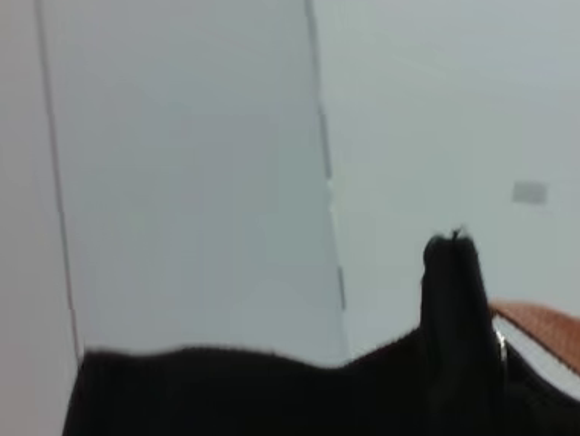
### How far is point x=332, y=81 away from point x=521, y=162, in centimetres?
20.8 cm

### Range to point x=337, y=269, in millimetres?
976 mm

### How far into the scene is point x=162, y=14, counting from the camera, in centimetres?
72.5 cm

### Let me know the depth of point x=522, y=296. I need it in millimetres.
905 mm

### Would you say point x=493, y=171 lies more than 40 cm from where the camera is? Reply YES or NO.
YES

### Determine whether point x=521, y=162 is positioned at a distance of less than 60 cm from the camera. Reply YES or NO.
NO

